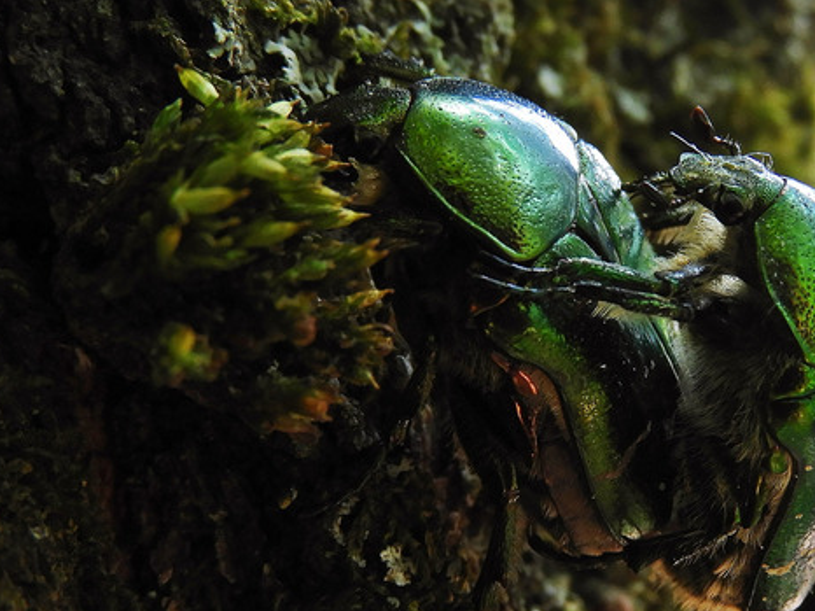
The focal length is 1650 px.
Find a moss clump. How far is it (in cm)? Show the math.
Location: (228, 266)
Endpoints: (144, 139), (329, 412)
Span in pixels = √((329 − 144)² + (412 − 139)²) = 330 px
True span ≈ 1.1 cm
Distance from the camera = focal length × true span ÷ span in pixels = 1650 × 1.1 ÷ 330 = 5.5 cm
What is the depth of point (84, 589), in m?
0.060
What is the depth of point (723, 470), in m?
0.064
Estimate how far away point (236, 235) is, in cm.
5.4
